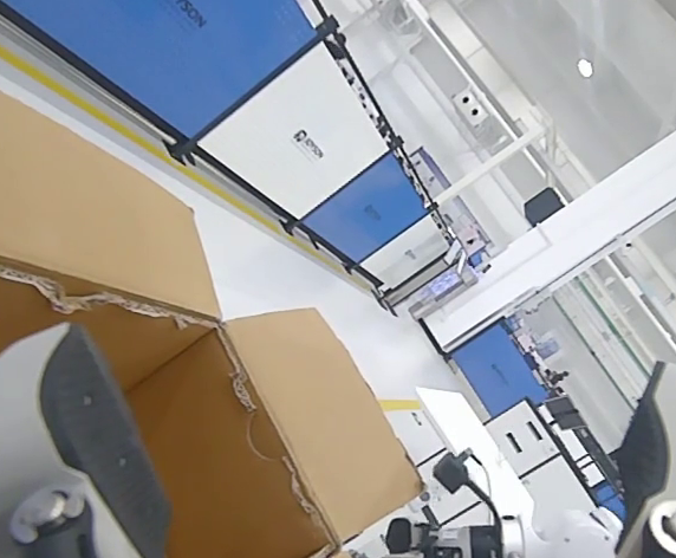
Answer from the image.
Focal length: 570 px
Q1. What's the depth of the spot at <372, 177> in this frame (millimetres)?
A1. Looking through the camera, the spot at <372, 177> is about 4190 mm away.

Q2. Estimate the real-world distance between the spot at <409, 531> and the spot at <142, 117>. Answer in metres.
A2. In the real scene, the spot at <409, 531> and the spot at <142, 117> are separated by 2.716 m, point to point.

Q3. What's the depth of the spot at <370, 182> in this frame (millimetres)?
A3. Along the camera's viewing axis, the spot at <370, 182> is 4200 mm out.

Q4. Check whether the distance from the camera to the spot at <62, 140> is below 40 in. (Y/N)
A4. Y.

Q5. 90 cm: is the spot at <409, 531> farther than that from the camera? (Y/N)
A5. N.

